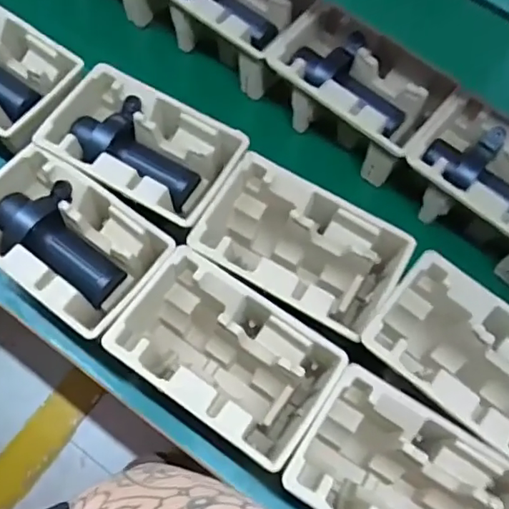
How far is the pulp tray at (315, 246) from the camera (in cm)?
65.3
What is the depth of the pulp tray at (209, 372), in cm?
59.6
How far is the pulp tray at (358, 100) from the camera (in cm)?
73.1
